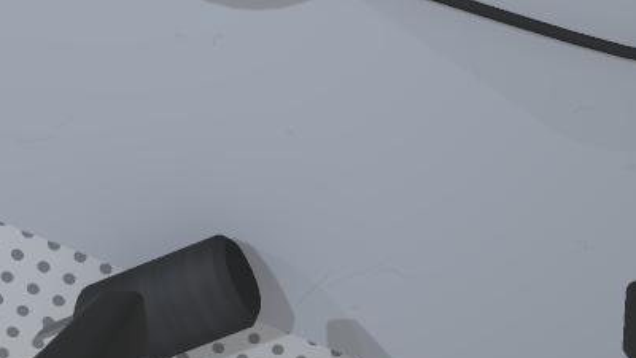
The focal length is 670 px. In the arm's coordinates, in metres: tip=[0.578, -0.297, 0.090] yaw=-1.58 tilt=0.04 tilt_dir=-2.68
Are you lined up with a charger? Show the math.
Charger: pixel (185, 296)
Spot straight below the gripper: (378, 193)
Error right in the picture ~ -0.054 m
Error up in the picture ~ -0.020 m
Picture right, in the arm's axes = (cos(yaw), sin(yaw)) = (cos(-1.58), sin(-1.58)) = (-0.009, -1.000)
Picture up, in the arm's axes = (-sin(yaw), cos(yaw)) = (1.000, -0.009)
Move = error right * picture right + error up * picture up = -0.054 * (-0.009, -1.000) + (-0.020) * (1.000, -0.009) = (-0.020, 0.054) m
Goal = tip + move = (0.578, -0.297) + (-0.020, 0.054) = (0.558, -0.243) m
Distance to move = sqrt((-0.020)**2 + 0.054**2) = 0.058 m
Lined up (within 0.02 m)? 0.058 >= 0.02, so no
